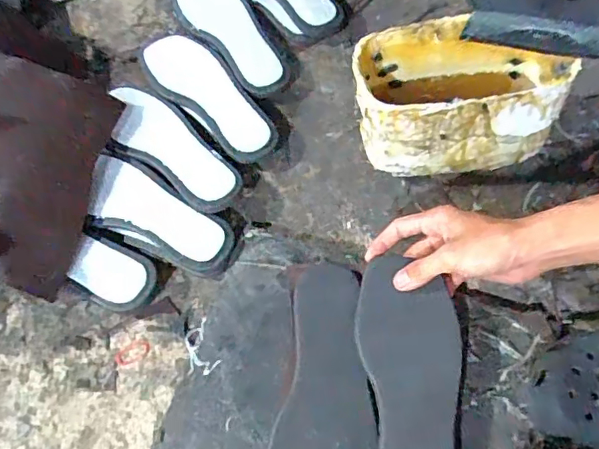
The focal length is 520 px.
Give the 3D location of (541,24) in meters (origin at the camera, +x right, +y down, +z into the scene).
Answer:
(0.225, -0.186, 0.485)

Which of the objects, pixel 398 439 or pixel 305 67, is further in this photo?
pixel 305 67

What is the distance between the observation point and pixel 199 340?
1.728 ft

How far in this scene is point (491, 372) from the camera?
479mm

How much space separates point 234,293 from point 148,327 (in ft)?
0.330

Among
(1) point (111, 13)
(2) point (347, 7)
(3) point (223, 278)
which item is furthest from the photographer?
(1) point (111, 13)

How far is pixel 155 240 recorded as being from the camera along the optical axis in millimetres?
575

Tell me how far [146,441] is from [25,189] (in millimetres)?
294

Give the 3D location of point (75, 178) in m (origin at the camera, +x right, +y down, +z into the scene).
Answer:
(-0.255, -0.053, 0.593)

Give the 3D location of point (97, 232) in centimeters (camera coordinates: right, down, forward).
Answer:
(-22.4, 0.9, 57.9)

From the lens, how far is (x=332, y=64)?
2.260ft

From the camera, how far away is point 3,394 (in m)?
0.533

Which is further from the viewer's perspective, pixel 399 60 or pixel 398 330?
pixel 399 60

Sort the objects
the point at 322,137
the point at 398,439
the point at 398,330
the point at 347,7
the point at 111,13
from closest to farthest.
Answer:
the point at 398,439 → the point at 398,330 → the point at 322,137 → the point at 347,7 → the point at 111,13

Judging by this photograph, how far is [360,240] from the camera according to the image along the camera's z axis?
0.564 metres

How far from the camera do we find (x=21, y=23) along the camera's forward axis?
73.6 cm

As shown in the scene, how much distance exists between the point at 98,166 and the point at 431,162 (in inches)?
14.90

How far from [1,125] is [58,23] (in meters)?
0.292

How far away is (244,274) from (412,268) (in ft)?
0.578

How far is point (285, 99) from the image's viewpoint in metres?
0.656

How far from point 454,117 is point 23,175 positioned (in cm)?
45.4

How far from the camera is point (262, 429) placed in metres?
0.470

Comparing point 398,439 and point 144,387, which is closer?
point 398,439
